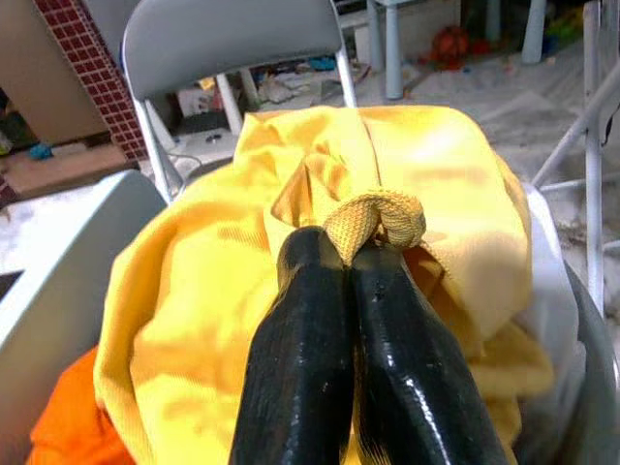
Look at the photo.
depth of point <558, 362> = 0.219m.
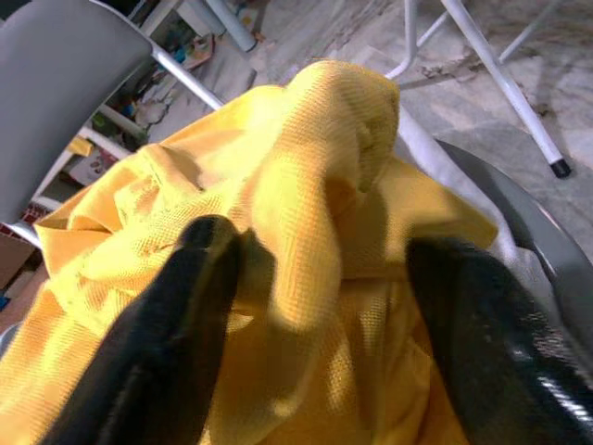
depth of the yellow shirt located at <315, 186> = 0.078m.
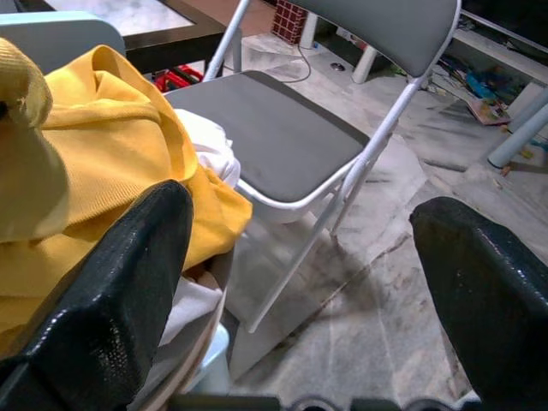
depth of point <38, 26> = 0.353m.
